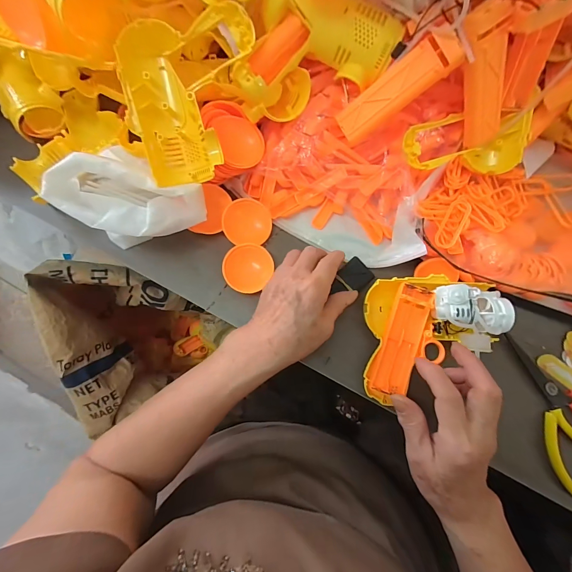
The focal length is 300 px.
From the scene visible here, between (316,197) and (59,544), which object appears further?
(316,197)

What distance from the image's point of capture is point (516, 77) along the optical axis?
0.282 m

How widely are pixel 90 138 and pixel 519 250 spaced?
19.76 inches

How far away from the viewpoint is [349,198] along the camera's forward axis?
34.4 cm

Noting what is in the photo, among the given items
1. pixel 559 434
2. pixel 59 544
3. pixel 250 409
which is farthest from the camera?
pixel 250 409

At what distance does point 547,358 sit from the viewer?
307mm

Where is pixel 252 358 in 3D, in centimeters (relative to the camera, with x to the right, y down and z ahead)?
(-2.8, 6.1, 24.6)

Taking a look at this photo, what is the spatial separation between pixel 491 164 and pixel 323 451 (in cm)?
36.3

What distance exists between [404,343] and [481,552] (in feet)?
0.554

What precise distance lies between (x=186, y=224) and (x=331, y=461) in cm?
30.4

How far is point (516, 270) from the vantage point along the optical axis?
0.302 m

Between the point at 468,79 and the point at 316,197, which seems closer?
the point at 468,79

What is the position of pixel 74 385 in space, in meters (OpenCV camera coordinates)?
(-0.364, 0.171, 0.507)

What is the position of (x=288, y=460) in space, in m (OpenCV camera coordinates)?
(0.003, 0.189, 0.320)

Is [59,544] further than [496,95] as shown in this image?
No

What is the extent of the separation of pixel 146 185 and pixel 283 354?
209mm

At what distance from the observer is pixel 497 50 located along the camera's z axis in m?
0.245

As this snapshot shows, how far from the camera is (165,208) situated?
295 millimetres

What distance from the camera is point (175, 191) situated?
29.2 cm

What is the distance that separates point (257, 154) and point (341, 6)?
0.472 ft

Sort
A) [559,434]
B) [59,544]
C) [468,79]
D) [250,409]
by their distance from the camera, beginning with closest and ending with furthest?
[59,544] → [468,79] → [559,434] → [250,409]

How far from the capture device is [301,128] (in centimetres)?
31.1

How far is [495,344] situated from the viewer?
0.324 metres
